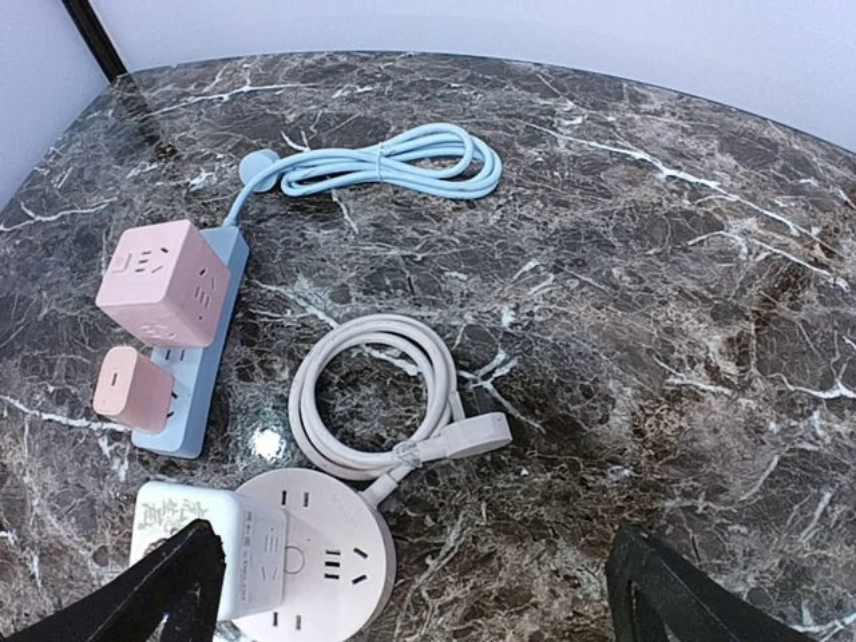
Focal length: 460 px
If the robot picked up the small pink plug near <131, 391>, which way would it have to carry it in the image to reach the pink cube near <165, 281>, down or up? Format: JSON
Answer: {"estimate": "up"}
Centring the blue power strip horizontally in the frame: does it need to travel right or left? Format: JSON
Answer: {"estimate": "right"}
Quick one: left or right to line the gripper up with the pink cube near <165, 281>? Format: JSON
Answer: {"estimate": "left"}
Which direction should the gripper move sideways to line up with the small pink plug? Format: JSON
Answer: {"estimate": "left"}
